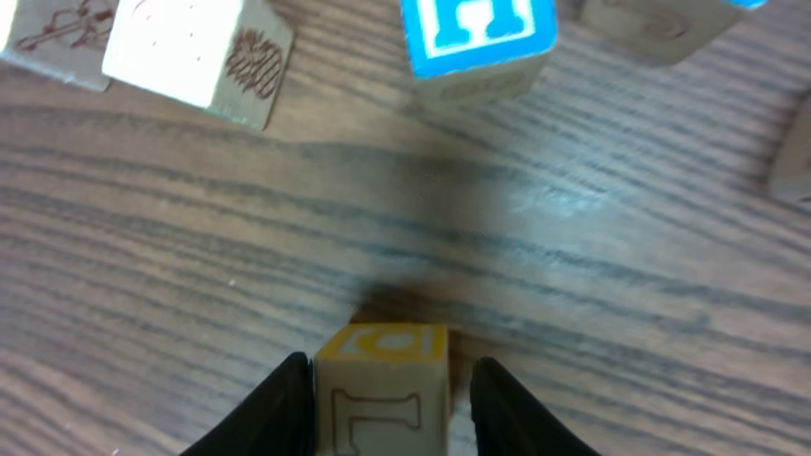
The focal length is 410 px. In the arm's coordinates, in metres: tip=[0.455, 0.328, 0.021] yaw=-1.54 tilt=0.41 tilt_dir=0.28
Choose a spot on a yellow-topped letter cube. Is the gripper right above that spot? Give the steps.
Yellow-topped letter cube: at (382, 348)
Where the gripper would land: (400, 377)
Offset right in the image ~ -0.005 m
Offset up in the image ~ 0.007 m
Image right, in the arm's axes = (cos(yaw), sin(yaw)) = (cos(-1.54), sin(-1.54)) = (0.031, -1.000)
Image up, in the arm's axes = (-sin(yaw), cos(yaw)) = (1.000, 0.031)
Move = offset right * image right + offset up * image up = -0.005 * (0.031, -1.000) + 0.007 * (1.000, 0.031) = (0.007, 0.005) m
Target = tip + move = (0.455, 0.328) + (0.007, 0.005) = (0.462, 0.333) m
Length of the move = sqrt(0.007**2 + 0.005**2) = 0.009 m
Lined up (within 0.02 m)? 0.009 < 0.02, so yes
